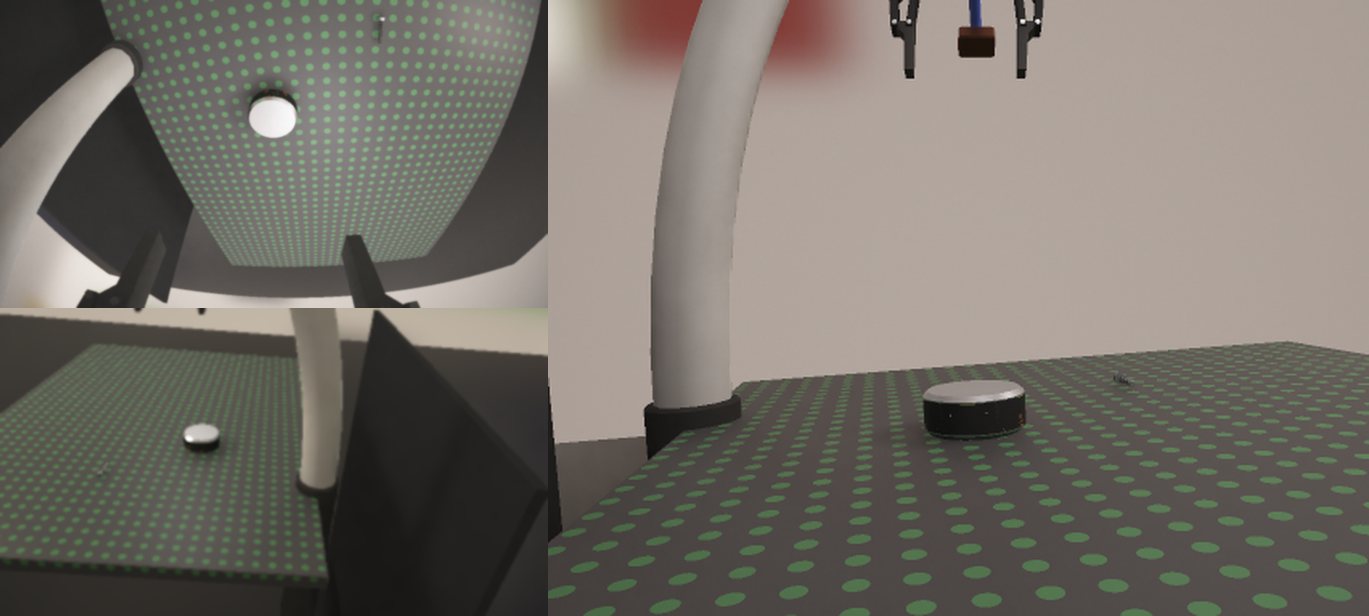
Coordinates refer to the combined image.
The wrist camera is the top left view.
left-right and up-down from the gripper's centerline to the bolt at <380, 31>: right by 17.4 cm; up by 11.6 cm
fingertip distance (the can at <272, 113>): 31.4 cm
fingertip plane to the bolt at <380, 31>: 28.7 cm
